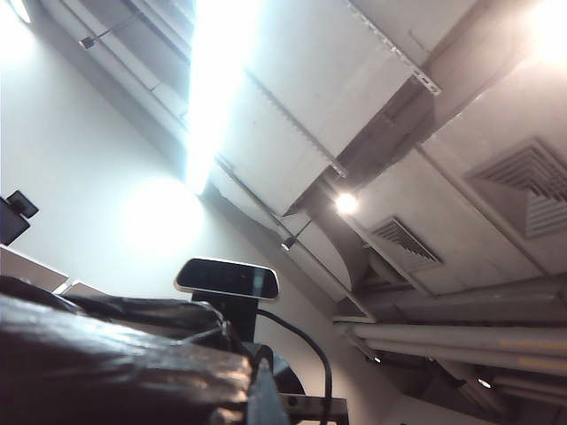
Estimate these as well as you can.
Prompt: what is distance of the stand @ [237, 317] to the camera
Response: ~28.0 centimeters

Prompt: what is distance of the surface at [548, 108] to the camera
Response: ~207.7 centimeters

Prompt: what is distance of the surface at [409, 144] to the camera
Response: ~298.9 centimeters

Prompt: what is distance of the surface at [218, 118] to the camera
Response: ~357.2 centimeters

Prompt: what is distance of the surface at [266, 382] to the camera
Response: ~8.5 centimeters

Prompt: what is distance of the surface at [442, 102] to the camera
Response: ~277.0 centimeters

